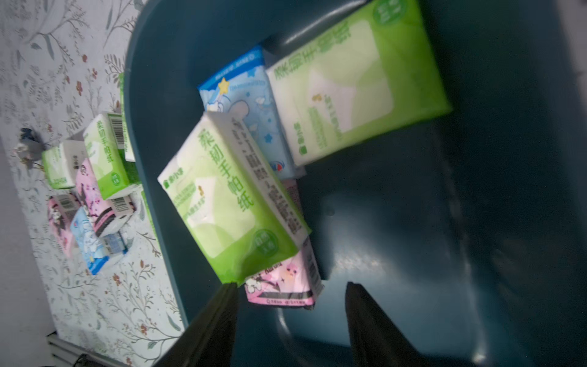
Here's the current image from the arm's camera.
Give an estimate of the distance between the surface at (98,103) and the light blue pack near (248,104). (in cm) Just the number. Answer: 25.4
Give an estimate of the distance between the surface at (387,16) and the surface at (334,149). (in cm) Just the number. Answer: 5.4
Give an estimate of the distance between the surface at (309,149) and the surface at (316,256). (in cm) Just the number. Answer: 7.6
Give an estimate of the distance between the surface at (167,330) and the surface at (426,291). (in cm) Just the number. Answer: 29.3
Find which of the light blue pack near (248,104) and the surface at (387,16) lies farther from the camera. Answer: light blue pack near (248,104)
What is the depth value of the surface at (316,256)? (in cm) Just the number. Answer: 14.4
